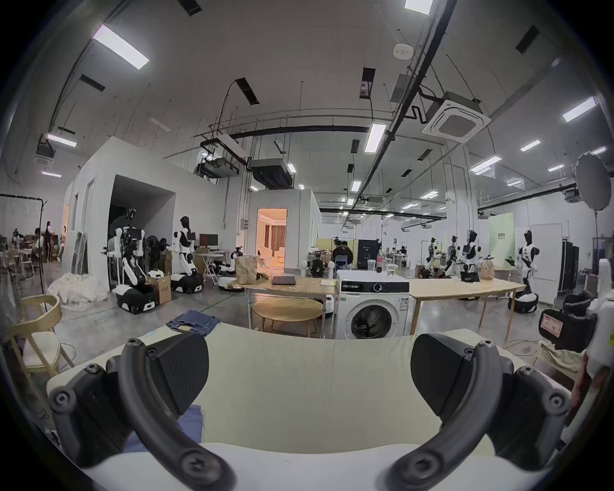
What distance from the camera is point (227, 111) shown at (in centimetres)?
431.8

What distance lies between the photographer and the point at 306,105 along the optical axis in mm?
4238

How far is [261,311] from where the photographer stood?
1.696 meters

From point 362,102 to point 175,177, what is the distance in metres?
5.560

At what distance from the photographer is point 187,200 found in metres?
4.394

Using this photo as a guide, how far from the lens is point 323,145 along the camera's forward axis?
6585 mm

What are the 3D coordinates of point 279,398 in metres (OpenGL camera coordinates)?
(-0.098, -0.530, -0.485)

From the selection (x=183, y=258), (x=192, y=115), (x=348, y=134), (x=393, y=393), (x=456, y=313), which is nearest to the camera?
(x=393, y=393)

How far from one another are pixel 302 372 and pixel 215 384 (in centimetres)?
35.8

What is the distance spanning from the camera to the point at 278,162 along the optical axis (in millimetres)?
4914

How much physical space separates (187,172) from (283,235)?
397.7cm

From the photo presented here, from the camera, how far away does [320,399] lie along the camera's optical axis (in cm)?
49.0

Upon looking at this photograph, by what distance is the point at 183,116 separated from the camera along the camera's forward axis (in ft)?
12.948

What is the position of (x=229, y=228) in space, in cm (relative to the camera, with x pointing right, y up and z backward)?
(-268.9, 62.9, -587.8)

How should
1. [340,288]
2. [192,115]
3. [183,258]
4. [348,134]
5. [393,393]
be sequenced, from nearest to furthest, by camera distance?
[393,393]
[340,288]
[183,258]
[192,115]
[348,134]

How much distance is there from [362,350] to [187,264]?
11.840ft

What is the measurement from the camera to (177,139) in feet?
15.820

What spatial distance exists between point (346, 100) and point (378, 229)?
5540 mm

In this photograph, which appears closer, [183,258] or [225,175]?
[183,258]

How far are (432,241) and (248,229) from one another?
6.622m

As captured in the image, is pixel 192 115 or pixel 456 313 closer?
pixel 456 313

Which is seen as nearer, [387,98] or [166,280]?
[166,280]

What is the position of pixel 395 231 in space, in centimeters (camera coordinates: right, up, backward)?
(397.2, 67.9, -756.8)
